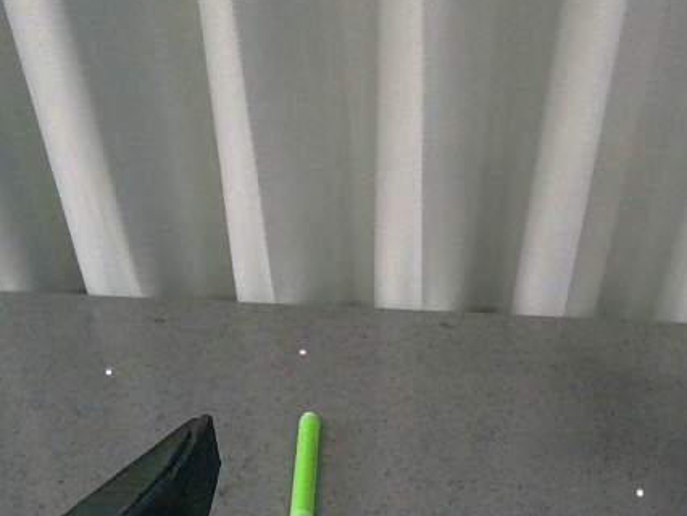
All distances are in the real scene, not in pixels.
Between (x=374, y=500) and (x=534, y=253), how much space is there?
306mm

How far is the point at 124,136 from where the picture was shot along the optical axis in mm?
630

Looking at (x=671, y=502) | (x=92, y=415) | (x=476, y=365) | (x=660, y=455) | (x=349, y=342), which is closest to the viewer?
(x=671, y=502)

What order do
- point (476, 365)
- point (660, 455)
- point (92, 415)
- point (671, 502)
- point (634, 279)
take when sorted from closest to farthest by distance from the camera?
1. point (671, 502)
2. point (660, 455)
3. point (92, 415)
4. point (476, 365)
5. point (634, 279)

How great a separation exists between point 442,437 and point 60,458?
0.29 m

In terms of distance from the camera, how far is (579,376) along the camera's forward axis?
21.88 inches

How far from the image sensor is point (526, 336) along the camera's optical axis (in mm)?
617

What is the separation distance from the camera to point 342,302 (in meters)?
0.73

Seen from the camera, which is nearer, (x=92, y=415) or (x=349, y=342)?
(x=92, y=415)

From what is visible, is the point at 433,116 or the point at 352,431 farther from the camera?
the point at 433,116

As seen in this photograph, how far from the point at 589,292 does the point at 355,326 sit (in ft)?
0.80

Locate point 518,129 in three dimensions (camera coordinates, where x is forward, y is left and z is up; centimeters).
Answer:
(59.7, -16.4, 11.9)

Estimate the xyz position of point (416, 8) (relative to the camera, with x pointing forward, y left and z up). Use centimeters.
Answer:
(51.9, -5.9, 19.6)

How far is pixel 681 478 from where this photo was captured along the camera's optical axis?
44.4cm

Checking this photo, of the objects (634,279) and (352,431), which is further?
(634,279)

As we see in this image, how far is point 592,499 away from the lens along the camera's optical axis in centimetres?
43.0

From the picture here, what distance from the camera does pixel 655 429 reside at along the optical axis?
49.2cm

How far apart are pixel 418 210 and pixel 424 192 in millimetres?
19

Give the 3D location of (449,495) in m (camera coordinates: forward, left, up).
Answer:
(0.438, -0.074, -0.168)

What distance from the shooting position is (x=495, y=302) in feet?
2.27

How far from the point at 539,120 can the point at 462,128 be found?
0.07 meters

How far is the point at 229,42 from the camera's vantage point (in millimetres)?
544

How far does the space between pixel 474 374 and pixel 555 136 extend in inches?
8.81
